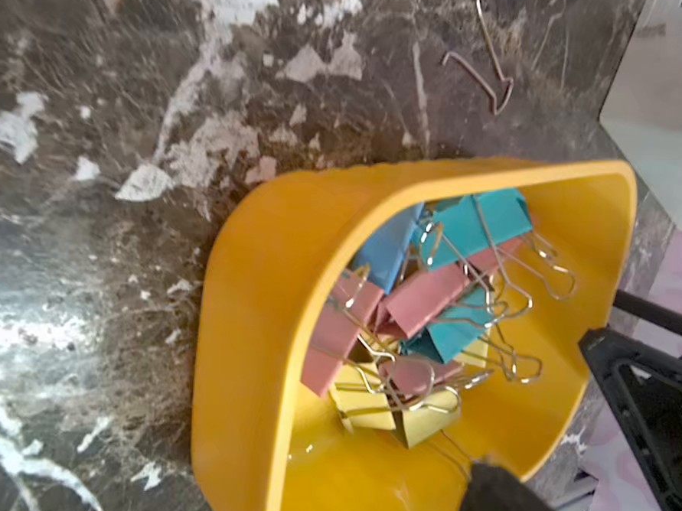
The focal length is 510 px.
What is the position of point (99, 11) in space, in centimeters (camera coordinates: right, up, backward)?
(-6.9, 6.6, -13.2)

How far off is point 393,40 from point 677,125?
0.250 m

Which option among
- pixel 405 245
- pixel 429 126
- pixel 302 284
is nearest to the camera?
pixel 302 284

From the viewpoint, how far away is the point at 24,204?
5.28 inches

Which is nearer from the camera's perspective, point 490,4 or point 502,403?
point 490,4

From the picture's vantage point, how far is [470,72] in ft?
0.909

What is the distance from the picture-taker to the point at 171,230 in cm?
17.4

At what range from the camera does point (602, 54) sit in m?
0.383

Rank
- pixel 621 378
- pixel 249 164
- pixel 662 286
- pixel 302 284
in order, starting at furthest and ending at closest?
pixel 662 286, pixel 621 378, pixel 249 164, pixel 302 284

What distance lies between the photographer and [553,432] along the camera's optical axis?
0.328 meters

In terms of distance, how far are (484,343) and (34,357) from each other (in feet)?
0.838

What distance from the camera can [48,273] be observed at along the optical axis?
0.479ft

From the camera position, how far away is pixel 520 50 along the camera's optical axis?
0.307 meters

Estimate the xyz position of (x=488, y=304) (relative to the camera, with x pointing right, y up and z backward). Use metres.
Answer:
(0.072, -0.022, -0.296)

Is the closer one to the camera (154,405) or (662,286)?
(154,405)

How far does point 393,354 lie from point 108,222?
0.163 metres

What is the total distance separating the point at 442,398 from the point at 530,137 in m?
0.159

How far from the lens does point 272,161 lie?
198 mm

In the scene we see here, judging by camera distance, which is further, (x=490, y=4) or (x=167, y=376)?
(x=490, y=4)

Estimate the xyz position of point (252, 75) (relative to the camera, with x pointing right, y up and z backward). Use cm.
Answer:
(-3.2, 6.1, -17.8)

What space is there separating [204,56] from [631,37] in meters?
0.357

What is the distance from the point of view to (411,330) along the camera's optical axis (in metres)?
0.257

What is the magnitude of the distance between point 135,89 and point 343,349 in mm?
129
